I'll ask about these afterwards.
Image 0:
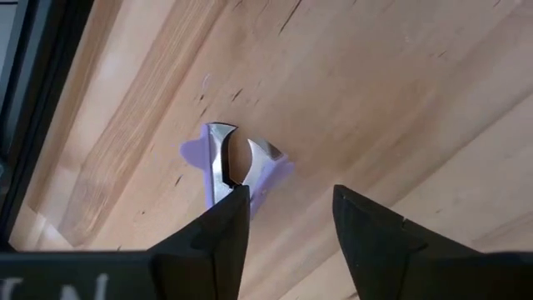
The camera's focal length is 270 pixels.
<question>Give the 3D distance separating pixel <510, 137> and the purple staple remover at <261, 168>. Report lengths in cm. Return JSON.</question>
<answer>{"value_cm": 9.8}</answer>
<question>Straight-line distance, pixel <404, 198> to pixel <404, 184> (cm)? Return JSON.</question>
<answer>{"value_cm": 0.6}</answer>
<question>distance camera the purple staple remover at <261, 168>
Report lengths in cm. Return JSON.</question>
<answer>{"value_cm": 12.9}</answer>
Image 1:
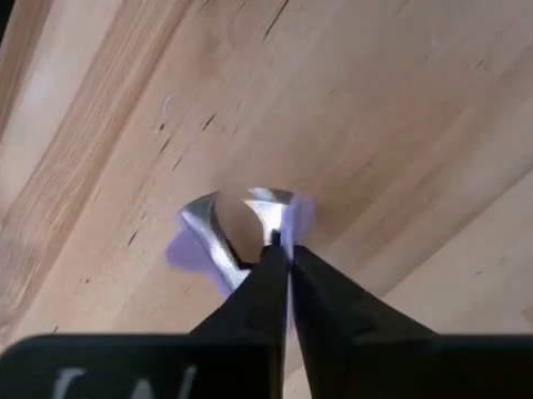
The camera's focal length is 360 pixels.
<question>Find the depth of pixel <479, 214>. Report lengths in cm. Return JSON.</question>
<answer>{"value_cm": 10.7}</answer>
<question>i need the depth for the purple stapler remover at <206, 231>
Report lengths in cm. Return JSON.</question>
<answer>{"value_cm": 13.1}</answer>
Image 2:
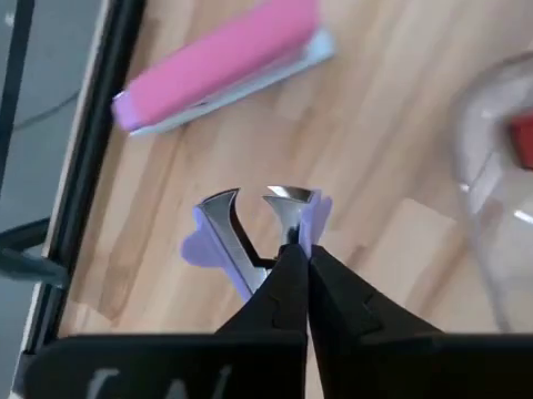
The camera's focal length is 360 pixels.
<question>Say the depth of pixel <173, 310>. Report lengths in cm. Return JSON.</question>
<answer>{"value_cm": 34.8}</answer>
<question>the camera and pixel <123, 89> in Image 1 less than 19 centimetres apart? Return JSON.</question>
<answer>{"value": true}</answer>
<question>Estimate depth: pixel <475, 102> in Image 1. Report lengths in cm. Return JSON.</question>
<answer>{"value_cm": 10.1}</answer>
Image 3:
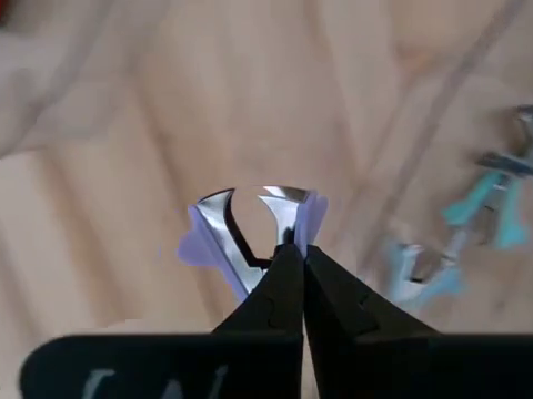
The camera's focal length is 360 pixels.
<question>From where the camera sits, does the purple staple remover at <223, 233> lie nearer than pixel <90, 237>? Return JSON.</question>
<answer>{"value": true}</answer>
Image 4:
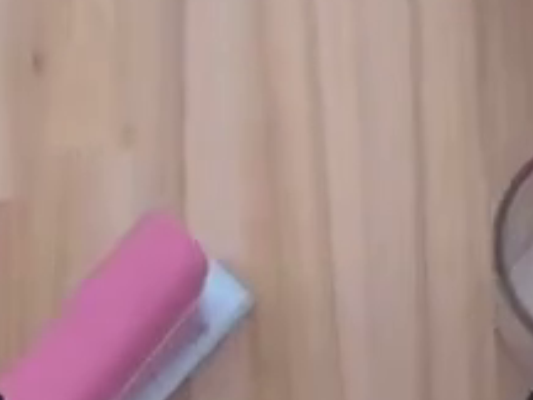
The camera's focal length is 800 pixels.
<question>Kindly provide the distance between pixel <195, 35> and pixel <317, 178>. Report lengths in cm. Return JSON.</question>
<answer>{"value_cm": 8.3}</answer>
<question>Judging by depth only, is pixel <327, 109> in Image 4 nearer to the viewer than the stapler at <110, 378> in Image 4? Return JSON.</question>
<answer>{"value": false}</answer>
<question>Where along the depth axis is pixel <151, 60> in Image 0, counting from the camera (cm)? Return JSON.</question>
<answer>{"value_cm": 13.6}</answer>
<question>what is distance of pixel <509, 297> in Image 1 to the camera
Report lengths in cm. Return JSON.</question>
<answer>{"value_cm": 11.1}</answer>
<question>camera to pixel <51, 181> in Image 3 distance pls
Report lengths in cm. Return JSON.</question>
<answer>{"value_cm": 26.9}</answer>
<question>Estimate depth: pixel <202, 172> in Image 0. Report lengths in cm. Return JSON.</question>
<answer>{"value_cm": 14.2}</answer>
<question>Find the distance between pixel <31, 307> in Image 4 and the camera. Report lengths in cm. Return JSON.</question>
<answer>{"value_cm": 32.3}</answer>
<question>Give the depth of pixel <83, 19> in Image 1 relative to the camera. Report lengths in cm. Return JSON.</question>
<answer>{"value_cm": 12.9}</answer>
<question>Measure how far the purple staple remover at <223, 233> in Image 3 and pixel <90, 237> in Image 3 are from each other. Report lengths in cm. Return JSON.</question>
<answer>{"value_cm": 19.2}</answer>
